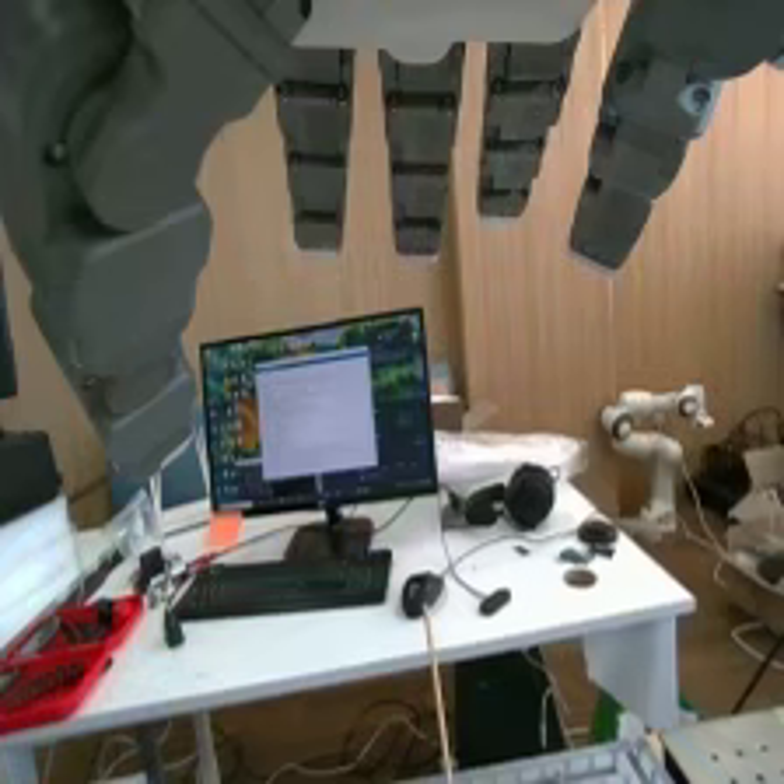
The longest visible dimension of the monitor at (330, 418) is 0.531 meters.
